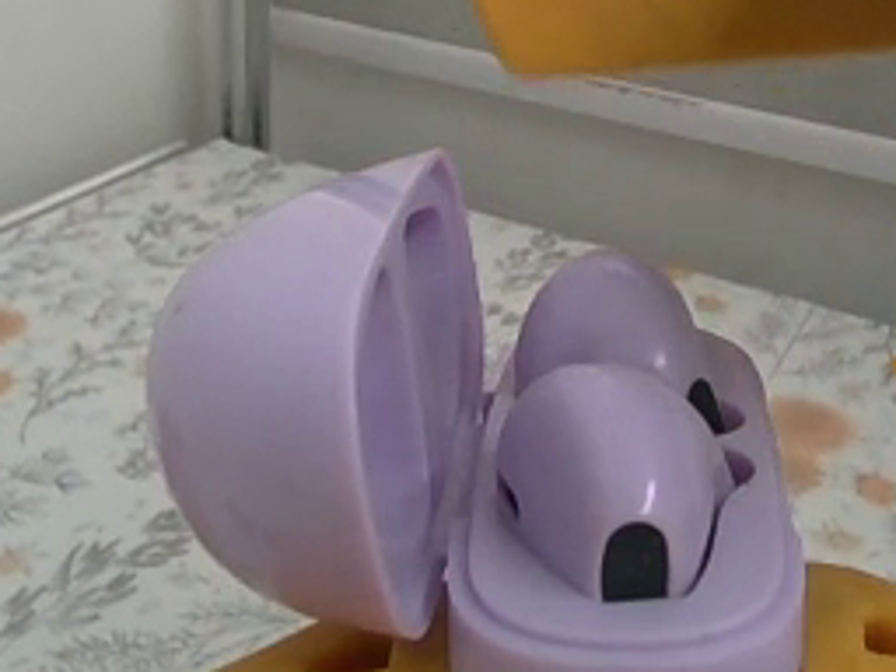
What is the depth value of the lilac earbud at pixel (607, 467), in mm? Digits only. 74
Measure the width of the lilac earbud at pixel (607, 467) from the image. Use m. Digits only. 0.013
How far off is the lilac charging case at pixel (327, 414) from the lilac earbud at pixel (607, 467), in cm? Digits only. 1.5
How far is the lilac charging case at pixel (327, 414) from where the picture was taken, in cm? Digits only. 7.1
